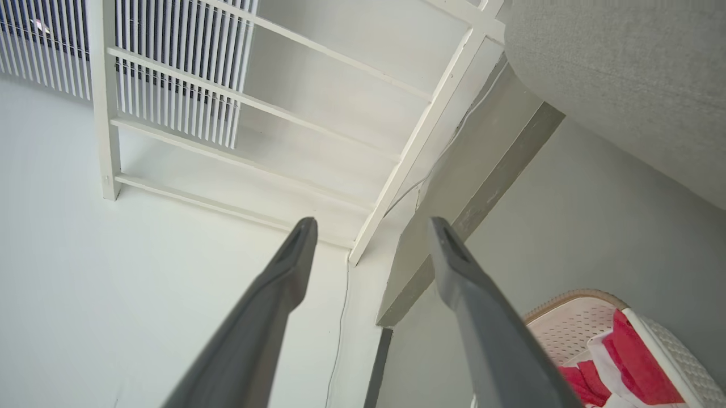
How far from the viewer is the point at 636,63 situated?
183 mm

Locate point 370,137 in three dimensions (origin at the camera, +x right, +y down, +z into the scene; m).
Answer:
(0.024, -0.242, 1.031)

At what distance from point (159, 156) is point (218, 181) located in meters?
0.202

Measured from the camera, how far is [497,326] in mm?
65

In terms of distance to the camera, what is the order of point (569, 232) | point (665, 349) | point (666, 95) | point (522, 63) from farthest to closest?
point (569, 232)
point (522, 63)
point (665, 349)
point (666, 95)

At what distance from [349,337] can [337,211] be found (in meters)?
0.473

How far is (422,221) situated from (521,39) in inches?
27.66

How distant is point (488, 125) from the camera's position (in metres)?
0.775

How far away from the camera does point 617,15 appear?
0.193 m

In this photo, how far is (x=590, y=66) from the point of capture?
22.6 centimetres

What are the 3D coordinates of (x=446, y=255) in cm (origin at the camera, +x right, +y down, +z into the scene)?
(2.6, 1.7, 8.8)

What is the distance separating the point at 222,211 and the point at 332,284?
18.29 inches

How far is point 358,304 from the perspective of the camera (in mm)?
1056

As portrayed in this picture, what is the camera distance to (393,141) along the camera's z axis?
3.422 ft

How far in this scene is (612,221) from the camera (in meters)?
0.456

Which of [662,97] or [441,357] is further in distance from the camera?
[441,357]

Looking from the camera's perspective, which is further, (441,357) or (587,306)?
(441,357)

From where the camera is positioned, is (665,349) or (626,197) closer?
(665,349)

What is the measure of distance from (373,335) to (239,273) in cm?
54.9

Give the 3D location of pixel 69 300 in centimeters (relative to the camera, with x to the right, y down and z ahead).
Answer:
(-88.7, 29.4, 78.7)

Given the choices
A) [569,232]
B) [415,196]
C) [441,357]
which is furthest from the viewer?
[415,196]

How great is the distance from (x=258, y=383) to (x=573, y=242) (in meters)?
0.614

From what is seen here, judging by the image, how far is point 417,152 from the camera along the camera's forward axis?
2.649ft
